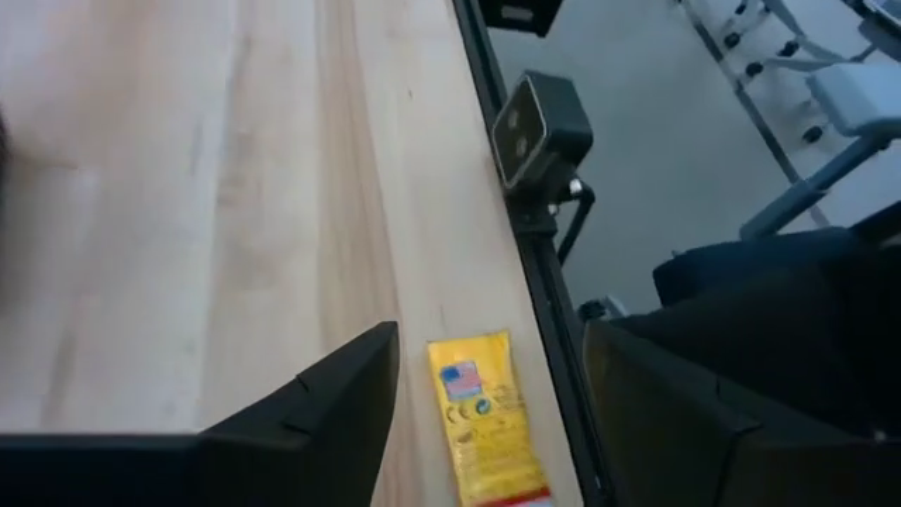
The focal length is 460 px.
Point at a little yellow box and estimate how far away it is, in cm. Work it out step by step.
Pixel: (484, 418)
Opposite edges: (444, 430), (525, 412)
Span in pixels = √((525 - 444)² + (430 - 412)²) = 83 px
Actual span ≈ 3.1 cm
Depth = focal length × actual span / span in pixels = 460 × 3.1 / 83 = 17.2 cm
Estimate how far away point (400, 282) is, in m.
0.207
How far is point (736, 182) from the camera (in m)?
1.681
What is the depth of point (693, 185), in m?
1.605
